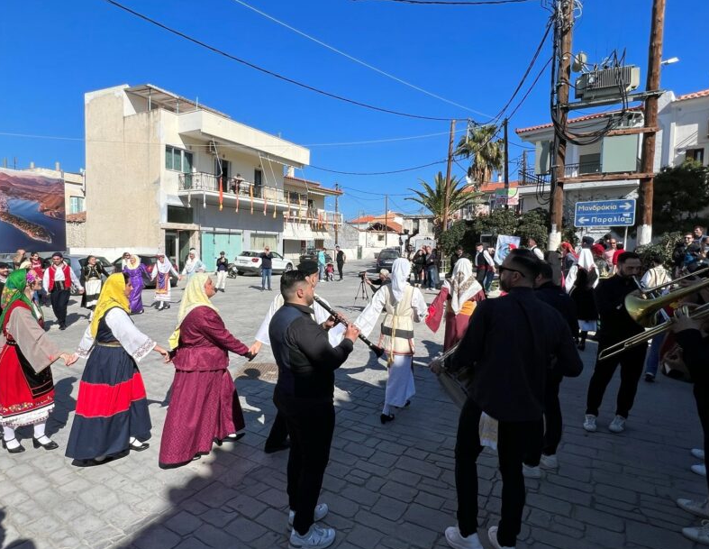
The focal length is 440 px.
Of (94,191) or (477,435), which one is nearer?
(477,435)

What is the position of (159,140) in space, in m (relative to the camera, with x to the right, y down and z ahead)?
(-10.74, -7.43, 25.13)

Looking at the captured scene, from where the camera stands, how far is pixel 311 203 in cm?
3859

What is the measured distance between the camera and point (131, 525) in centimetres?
301

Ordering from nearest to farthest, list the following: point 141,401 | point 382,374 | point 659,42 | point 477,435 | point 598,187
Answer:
point 477,435 → point 141,401 → point 382,374 → point 659,42 → point 598,187

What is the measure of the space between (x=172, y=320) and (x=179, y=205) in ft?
55.2

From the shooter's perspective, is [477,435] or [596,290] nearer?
[477,435]

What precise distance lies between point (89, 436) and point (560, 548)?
12.0 feet

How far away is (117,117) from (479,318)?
29.3 metres

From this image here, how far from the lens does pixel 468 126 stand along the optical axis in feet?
74.5

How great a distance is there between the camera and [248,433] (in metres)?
4.45

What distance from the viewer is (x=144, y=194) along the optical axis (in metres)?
25.6

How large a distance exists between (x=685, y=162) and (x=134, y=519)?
23979 mm

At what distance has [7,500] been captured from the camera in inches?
131

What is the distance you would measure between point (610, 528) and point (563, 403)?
98.5 inches

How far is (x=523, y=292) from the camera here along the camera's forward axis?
8.20ft

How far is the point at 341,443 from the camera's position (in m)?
4.21

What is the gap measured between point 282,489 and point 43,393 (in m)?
2.47

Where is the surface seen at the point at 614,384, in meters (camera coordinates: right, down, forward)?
(3.58, 1.51, 5.96)

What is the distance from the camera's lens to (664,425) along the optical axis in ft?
15.0

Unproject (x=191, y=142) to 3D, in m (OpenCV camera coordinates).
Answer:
(-9.63, -7.79, 26.84)

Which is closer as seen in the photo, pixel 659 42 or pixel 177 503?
pixel 177 503

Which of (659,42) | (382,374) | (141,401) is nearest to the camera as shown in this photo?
(141,401)
